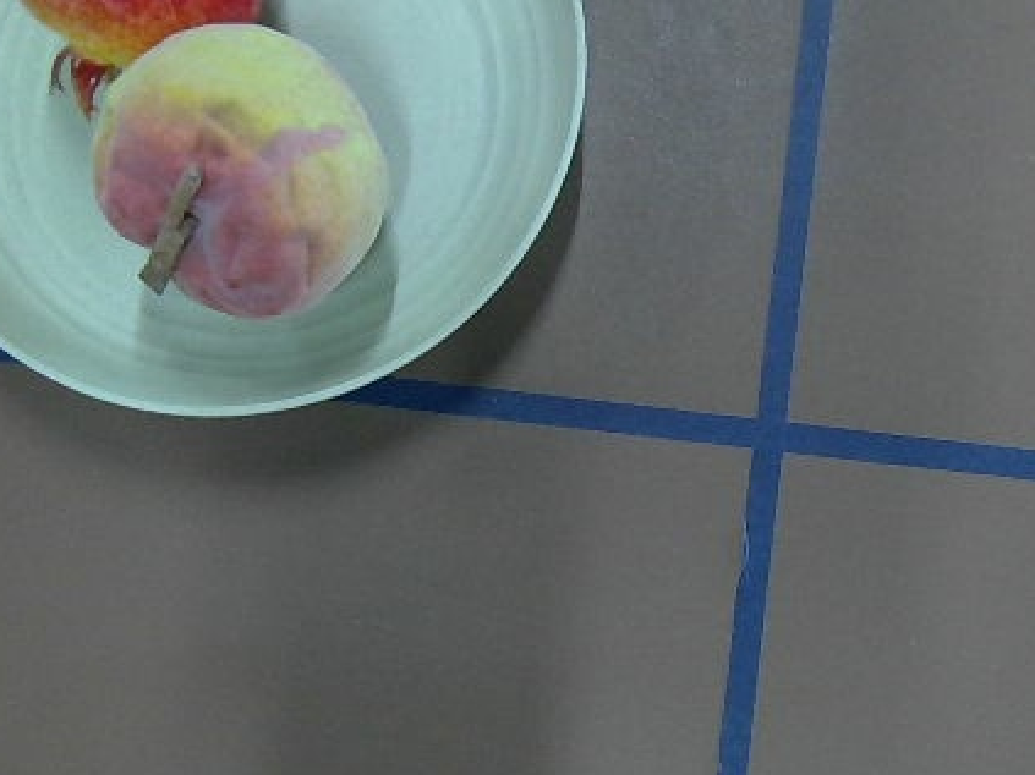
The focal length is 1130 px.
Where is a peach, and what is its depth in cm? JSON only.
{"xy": [238, 103], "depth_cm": 31.3}
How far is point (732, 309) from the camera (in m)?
0.39
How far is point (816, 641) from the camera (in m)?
0.38
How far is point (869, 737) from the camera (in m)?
0.38
